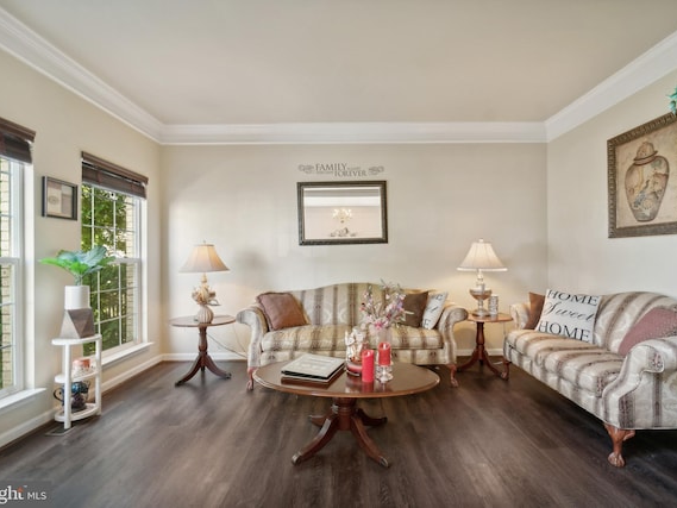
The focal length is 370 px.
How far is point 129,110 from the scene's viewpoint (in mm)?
3694

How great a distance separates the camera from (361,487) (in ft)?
6.25

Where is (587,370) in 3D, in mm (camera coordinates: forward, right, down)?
(2320, 1607, 753)

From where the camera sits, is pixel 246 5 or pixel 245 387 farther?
pixel 245 387

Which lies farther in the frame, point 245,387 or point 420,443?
point 245,387

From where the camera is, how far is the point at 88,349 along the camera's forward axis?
3403 millimetres

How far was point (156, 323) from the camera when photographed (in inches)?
167

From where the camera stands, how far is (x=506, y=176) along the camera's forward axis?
432 cm

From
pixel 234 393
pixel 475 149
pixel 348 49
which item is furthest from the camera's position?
pixel 475 149

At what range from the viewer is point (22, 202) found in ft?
8.64

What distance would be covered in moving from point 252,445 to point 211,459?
26 cm

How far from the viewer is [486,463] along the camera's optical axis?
2.10 m

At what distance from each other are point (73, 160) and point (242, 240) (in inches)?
69.1

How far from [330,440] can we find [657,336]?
7.26 ft

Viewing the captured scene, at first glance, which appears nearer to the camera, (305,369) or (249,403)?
(305,369)

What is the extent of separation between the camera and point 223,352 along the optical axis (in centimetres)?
435

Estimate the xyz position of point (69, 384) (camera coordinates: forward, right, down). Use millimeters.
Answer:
(2643, -1890, 921)

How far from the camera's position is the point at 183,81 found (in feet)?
10.5

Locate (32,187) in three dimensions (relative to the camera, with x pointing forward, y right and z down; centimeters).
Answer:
(266, -216, -47)

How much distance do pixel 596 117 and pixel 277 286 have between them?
376 centimetres

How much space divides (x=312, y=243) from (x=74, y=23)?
272cm

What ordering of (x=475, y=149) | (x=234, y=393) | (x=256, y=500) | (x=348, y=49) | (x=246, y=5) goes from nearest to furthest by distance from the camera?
(x=256, y=500), (x=246, y=5), (x=348, y=49), (x=234, y=393), (x=475, y=149)

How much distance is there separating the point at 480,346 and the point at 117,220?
394 cm
